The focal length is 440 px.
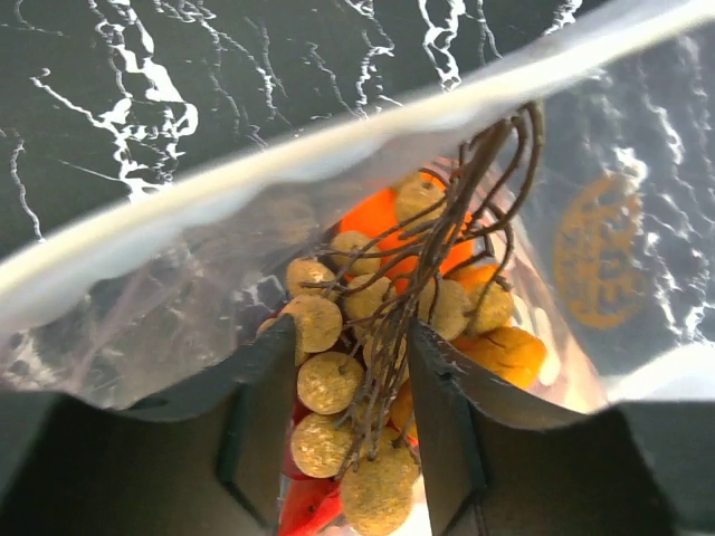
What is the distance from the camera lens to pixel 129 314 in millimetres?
256

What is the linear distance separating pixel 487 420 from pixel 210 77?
0.279 meters

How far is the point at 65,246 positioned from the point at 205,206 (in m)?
0.081

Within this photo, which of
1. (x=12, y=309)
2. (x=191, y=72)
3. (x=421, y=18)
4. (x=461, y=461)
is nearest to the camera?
(x=461, y=461)

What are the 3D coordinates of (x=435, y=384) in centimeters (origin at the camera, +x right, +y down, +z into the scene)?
(1.7, 2.5, 9.5)

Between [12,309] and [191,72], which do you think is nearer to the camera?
[12,309]

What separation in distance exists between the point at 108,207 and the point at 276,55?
144 mm

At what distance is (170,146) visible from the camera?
266mm

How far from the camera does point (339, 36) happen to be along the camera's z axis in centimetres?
29.7

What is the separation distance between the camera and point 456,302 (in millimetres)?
170

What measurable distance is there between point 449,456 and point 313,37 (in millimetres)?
290

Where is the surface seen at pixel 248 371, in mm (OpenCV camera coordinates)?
(-23, 21, 91)

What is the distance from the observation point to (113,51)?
0.260m

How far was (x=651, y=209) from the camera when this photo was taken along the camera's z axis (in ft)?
1.178

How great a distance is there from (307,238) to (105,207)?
121mm

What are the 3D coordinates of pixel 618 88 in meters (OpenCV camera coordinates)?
(0.215, -0.152, 0.357)

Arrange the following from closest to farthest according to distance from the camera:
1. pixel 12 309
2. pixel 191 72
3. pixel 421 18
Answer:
1. pixel 12 309
2. pixel 191 72
3. pixel 421 18

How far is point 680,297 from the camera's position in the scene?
0.363m

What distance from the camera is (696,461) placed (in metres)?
0.034

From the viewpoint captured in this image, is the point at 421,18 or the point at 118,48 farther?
the point at 421,18

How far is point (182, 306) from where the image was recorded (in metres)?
0.264

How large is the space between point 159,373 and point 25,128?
0.526ft

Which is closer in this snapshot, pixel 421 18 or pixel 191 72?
pixel 191 72
